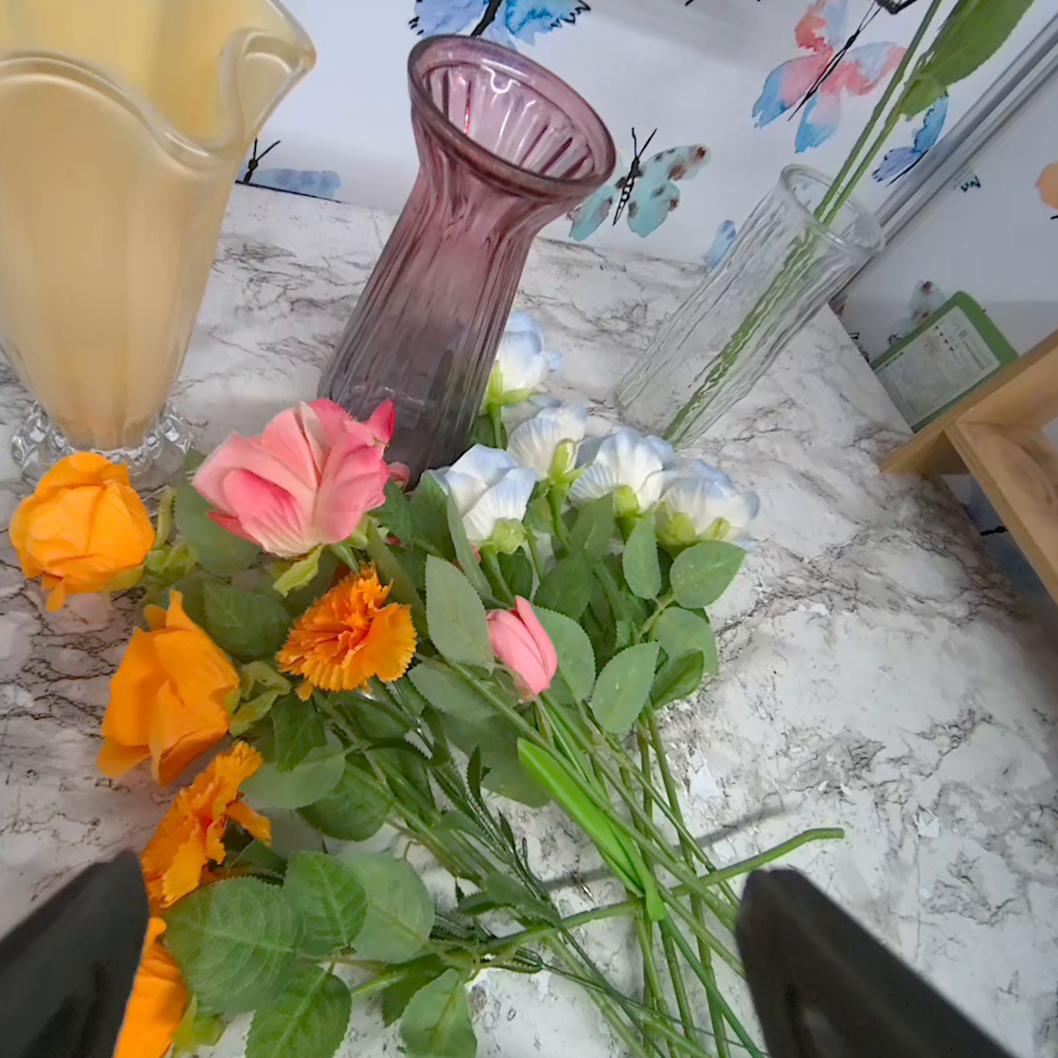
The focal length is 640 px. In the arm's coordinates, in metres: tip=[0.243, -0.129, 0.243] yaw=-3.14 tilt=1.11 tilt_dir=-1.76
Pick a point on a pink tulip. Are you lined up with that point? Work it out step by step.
Pink tulip: at (293, 483)
Spot straight below the gripper: (266, 964)
Error right in the image ≈ -0.021 m (as if seen from straight overhead; perspective puts the point's pixel right of the landing spot)
Error up in the image ≈ 0.155 m
Image right, in the arm's axes = (cos(yaw), sin(yaw)) = (cos(-3.14), sin(-3.14)) = (-1.000, -0.002)
Image up, in the arm's axes = (-sin(yaw), cos(yaw)) = (0.002, -1.000)
Move = error right × image right + error up × image up = -0.021 × (-1.000, -0.002) + 0.155 × (0.002, -1.000) = (0.021, -0.155) m
Goal = tip + move = (0.243, -0.129) + (0.021, -0.155) = (0.264, -0.284) m
Length of the move = √(0.021² + (-0.155)²) = 0.156 m
Lined up (within 0.02 m)? 0.156 ≥ 0.02, so no
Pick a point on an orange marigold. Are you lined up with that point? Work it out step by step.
Orange marigold: at (351, 642)
Spot straight below the gripper: (266, 964)
Error right in the image ≈ 0.014 m
Error up in the image ≈ 0.105 m
Image right, in the arm's axes = (cos(yaw), sin(yaw)) = (cos(-3.14), sin(-3.14)) = (-1.000, -0.002)
Image up, in the arm's axes = (-sin(yaw), cos(yaw)) = (0.002, -1.000)
Move = error right × image right + error up × image up = 0.014 × (-1.000, -0.002) + 0.105 × (0.002, -1.000) = (-0.014, -0.105) m
Goal = tip + move = (0.243, -0.129) + (-0.014, -0.105) = (0.229, -0.234) m
Length of the move = √((-0.014)² + (-0.105)²) = 0.106 m
Lined up (within 0.02 m)? 0.106 ≥ 0.02, so no
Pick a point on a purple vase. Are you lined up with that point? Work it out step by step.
Purple vase: at (460, 220)
Spot straight below the gripper: (266, 964)
Error right in the image ≈ 0.028 m
Error up in the image ≈ 0.258 m
Image right, in the arm's axes = (cos(yaw), sin(yaw)) = (cos(-3.14), sin(-3.14)) = (-1.000, -0.002)
Image up, in the arm's axes = (-sin(yaw), cos(yaw)) = (0.002, -1.000)
Move = error right × image right + error up × image up = 0.028 × (-1.000, -0.002) + 0.258 × (0.002, -1.000) = (-0.027, -0.258) m
Goal = tip + move = (0.243, -0.129) + (-0.027, -0.258) = (0.216, -0.387) m
Length of the move = √((-0.027)² + (-0.258)²) = 0.259 m
Lined up (within 0.02 m)? 0.259 ≥ 0.02, so no
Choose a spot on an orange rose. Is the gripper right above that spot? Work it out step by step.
Orange rose: at (83, 534)
Spot straight below the gripper: (266, 964)
Error right in the image ≈ -0.105 m
Error up in the image ≈ 0.153 m
Image right, in the arm's axes = (cos(yaw), sin(yaw)) = (cos(-3.14), sin(-3.14)) = (-1.000, -0.002)
Image up, in the arm's axes = (-sin(yaw), cos(yaw)) = (0.002, -1.000)
Move = error right × image right + error up × image up = -0.105 × (-1.000, -0.002) + 0.153 × (0.002, -1.000) = (0.105, -0.153) m
Goal = tip + move = (0.243, -0.129) + (0.105, -0.153) = (0.348, -0.282) m
Length of the move = √(0.105² + (-0.153)²) = 0.186 m
Lined up (within 0.02 m)? 0.186 ≥ 0.02, so no
